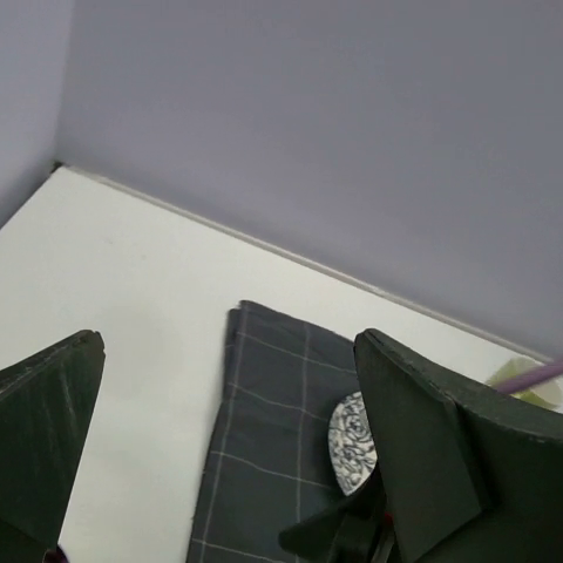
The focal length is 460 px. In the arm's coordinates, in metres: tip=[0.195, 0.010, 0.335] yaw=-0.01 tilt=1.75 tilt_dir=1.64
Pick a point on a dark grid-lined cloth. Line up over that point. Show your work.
Dark grid-lined cloth: pixel (269, 477)
Spot straight below the gripper: below the picture
Error right in the picture ≈ 0.161 m
Error up in the picture ≈ 0.142 m
Picture right, in the arm's axes = (cos(yaw), sin(yaw)) = (cos(-0.01), sin(-0.01)) = (1.000, -0.010)
Picture up, in the arm's axes = (-sin(yaw), cos(yaw)) = (0.010, 1.000)
Move = error right × picture right + error up × picture up = 0.161 × (1.000, -0.010) + 0.142 × (0.010, 1.000) = (0.162, 0.140) m
Target = tip + move = (0.195, 0.010) + (0.162, 0.140) = (0.357, 0.150) m
Length of the move = √(0.162² + 0.140²) = 0.214 m
Already lined up (within 0.02 m)? 0.214 ≥ 0.02, so no
